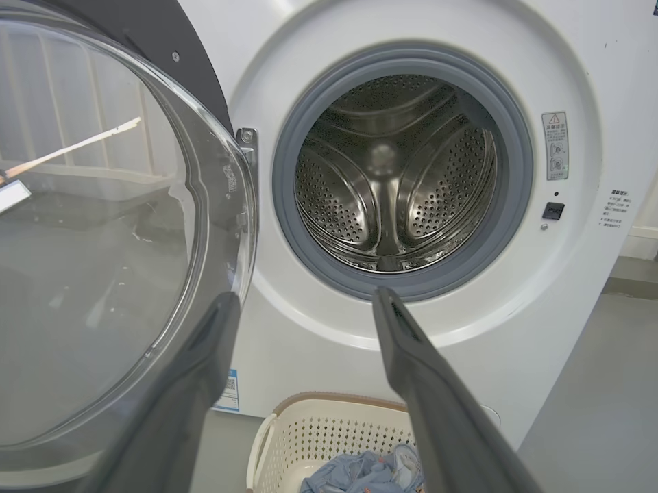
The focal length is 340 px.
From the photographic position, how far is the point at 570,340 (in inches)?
18.98

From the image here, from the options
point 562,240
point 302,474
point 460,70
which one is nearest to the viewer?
point 460,70

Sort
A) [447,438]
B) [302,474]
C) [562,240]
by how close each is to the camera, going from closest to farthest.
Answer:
1. [447,438]
2. [562,240]
3. [302,474]

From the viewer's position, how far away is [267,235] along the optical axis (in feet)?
1.540

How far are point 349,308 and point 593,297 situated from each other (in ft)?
1.063

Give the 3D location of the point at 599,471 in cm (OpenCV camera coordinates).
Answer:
(47.5, 39.6, 59.5)

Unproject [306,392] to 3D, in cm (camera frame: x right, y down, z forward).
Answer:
(-3.7, 24.2, 56.5)

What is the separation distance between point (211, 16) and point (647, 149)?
0.503 meters

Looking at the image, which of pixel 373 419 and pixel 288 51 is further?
pixel 373 419

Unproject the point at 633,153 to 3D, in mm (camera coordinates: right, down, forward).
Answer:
(339, -103, 376)

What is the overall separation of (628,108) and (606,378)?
74.3 cm

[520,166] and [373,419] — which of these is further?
[373,419]

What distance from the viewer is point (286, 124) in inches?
16.05

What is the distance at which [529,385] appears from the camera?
52.1cm

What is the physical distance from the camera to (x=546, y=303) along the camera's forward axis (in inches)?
18.17

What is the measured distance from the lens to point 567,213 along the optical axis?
1.399 ft

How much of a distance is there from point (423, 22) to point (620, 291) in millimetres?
1369

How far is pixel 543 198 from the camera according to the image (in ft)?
1.390

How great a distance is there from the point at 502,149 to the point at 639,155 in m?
0.144

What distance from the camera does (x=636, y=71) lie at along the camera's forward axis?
1.132ft

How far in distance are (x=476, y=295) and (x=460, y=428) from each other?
458 millimetres

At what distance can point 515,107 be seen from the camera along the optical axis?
15.03 inches

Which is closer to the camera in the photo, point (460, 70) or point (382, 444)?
point (460, 70)
